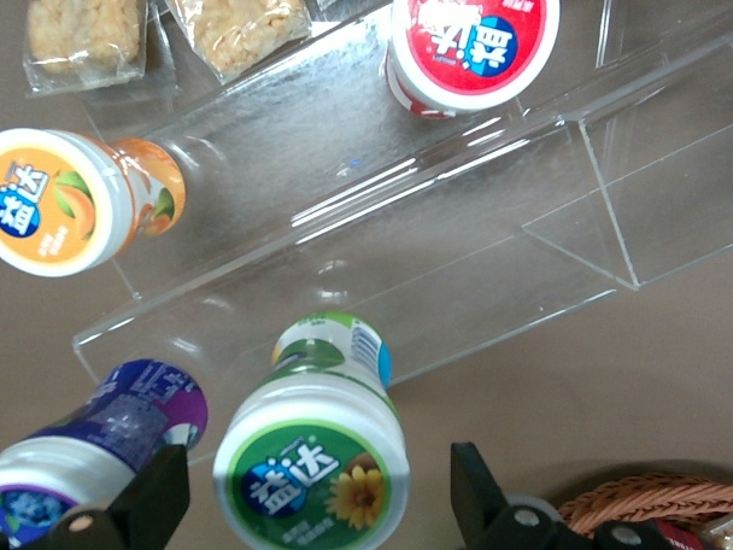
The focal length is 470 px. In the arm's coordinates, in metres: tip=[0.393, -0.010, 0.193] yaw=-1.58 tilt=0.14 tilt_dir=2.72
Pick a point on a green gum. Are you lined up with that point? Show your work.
Green gum: at (312, 477)
Spot straight below the gripper: (323, 449)
Offset right in the picture ~ 0.001 m
Offset up in the picture ~ 0.010 m, ignoring height (the point only appears below the landing spot because of the viewpoint)
Picture right, in the arm's axes = (cos(yaw), sin(yaw)) = (cos(-1.58), sin(-1.58)) = (-0.009, -1.000)
Picture up, in the arm's axes = (-sin(yaw), cos(yaw)) = (1.000, -0.009)
Move = offset right * picture right + offset up * picture up = 0.001 * (-0.009, -1.000) + 0.010 * (1.000, -0.009) = (0.010, -0.001) m
Target = tip + move = (0.393, -0.010) + (0.010, -0.001) = (0.403, -0.011) m
Distance to move = sqrt(0.010**2 + (-0.001)**2) = 0.010 m
Lined up (within 0.02 m)? 0.010 < 0.02, so yes
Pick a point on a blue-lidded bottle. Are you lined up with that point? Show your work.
Blue-lidded bottle: at (83, 464)
Spot straight below the gripper: (323, 449)
Offset right in the picture ~ -0.069 m
Offset up in the picture ~ 0.007 m, ignoring height (the point only appears below the landing spot because of the viewpoint)
Picture right, in the arm's axes = (cos(yaw), sin(yaw)) = (cos(-1.58), sin(-1.58)) = (-0.009, -1.000)
Picture up, in the arm's axes = (-sin(yaw), cos(yaw)) = (1.000, -0.009)
Move = offset right * picture right + offset up * picture up = -0.069 * (-0.009, -1.000) + 0.007 * (1.000, -0.009) = (0.008, 0.069) m
Target = tip + move = (0.393, -0.010) + (0.008, 0.069) = (0.401, 0.059) m
Distance to move = sqrt(0.008**2 + 0.069**2) = 0.069 m
Lined up (within 0.02 m)? 0.069 >= 0.02, so no
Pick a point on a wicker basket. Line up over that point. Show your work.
Wicker basket: at (649, 513)
Spot straight below the gripper: (323, 449)
Offset right in the picture ~ 0.207 m
Offset up in the picture ~ -0.147 m
Picture right, in the arm's axes = (cos(yaw), sin(yaw)) = (cos(-1.58), sin(-1.58)) = (-0.009, -1.000)
Picture up, in the arm's axes = (-sin(yaw), cos(yaw)) = (1.000, -0.009)
Move = offset right * picture right + offset up * picture up = 0.207 * (-0.009, -1.000) + (-0.147) * (1.000, -0.009) = (-0.149, -0.206) m
Target = tip + move = (0.393, -0.010) + (-0.149, -0.206) = (0.244, -0.216) m
Distance to move = sqrt((-0.149)**2 + (-0.206)**2) = 0.254 m
Lined up already (within 0.02 m)? 0.254 >= 0.02, so no
